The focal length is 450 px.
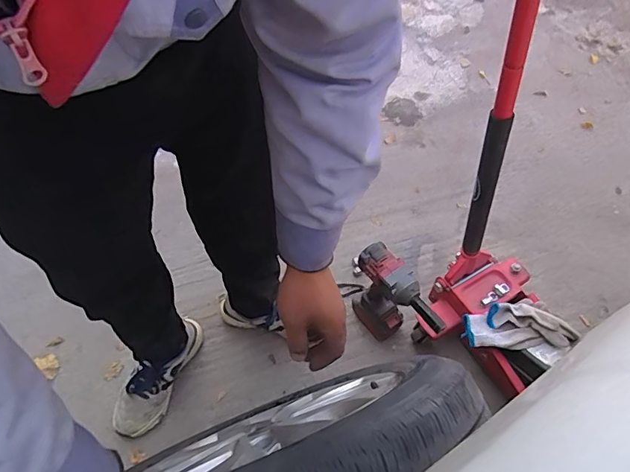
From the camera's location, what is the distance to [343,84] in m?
0.371

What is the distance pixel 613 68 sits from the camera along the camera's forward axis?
184.8 cm

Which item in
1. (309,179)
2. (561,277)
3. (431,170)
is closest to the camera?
(309,179)

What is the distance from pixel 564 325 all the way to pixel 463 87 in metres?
1.084

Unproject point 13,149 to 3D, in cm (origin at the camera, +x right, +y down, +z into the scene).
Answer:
(-39.7, -11.5, 61.6)

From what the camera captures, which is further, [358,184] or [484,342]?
[484,342]

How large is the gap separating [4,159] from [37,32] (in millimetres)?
475

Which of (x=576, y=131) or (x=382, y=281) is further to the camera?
(x=576, y=131)

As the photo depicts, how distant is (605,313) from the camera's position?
3.782 feet

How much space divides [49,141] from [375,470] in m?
0.581

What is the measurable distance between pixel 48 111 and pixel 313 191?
0.414 meters

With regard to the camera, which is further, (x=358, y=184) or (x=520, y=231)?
(x=520, y=231)

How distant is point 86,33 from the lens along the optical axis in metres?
0.239

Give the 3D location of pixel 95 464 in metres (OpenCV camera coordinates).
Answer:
(-0.170, 0.178, 0.358)

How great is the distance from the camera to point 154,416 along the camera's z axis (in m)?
1.008

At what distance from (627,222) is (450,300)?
72.8 cm

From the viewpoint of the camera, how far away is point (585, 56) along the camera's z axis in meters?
1.865

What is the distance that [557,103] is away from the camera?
1607mm

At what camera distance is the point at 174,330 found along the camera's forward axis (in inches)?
39.09

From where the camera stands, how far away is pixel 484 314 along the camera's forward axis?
0.985m

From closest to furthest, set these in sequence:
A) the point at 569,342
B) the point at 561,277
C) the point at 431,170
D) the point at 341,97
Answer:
the point at 341,97, the point at 569,342, the point at 561,277, the point at 431,170

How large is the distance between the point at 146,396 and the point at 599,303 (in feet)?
3.780

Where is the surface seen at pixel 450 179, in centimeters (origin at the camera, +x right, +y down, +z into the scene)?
(44.4, -18.6, 144.0)
